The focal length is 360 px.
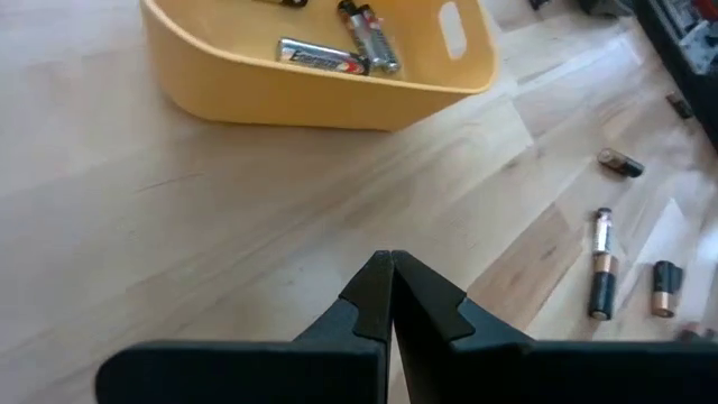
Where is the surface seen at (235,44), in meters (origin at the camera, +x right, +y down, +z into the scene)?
(-0.060, -0.077, 0.172)

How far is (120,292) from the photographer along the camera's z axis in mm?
126

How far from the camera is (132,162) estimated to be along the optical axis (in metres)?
0.139

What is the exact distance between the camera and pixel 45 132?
0.420ft

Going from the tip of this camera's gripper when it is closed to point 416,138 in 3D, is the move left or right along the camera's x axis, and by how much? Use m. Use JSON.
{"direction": "right", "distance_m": 0.023}

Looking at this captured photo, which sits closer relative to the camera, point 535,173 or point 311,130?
point 311,130

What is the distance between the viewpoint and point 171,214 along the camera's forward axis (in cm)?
14.0

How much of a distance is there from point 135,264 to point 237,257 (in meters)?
0.036

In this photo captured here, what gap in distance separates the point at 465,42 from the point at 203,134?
5.37 inches

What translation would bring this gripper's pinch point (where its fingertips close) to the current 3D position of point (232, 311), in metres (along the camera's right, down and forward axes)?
(-0.060, 0.022, 0.032)

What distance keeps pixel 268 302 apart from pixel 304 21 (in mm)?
148

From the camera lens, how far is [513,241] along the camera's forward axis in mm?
232

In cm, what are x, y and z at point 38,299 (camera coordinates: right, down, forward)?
(-10.3, 3.0, 11.5)

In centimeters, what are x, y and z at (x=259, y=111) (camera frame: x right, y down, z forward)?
(-4.1, -3.8, 14.7)

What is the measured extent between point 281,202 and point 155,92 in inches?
2.71

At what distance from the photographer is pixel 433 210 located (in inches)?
8.15

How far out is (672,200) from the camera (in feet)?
1.216

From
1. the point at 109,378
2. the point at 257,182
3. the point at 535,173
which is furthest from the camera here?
the point at 535,173

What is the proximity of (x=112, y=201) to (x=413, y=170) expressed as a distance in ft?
0.472

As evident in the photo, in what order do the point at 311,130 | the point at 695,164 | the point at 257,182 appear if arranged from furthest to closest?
the point at 695,164 → the point at 311,130 → the point at 257,182

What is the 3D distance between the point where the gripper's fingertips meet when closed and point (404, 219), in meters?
0.087

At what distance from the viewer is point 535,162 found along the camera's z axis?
10.64 inches

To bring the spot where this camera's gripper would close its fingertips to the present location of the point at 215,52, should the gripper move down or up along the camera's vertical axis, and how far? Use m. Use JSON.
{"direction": "up", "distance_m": 0.063}

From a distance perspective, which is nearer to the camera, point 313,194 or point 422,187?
point 313,194

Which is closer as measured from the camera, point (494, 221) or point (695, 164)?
point (494, 221)

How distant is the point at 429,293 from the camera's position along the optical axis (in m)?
0.076
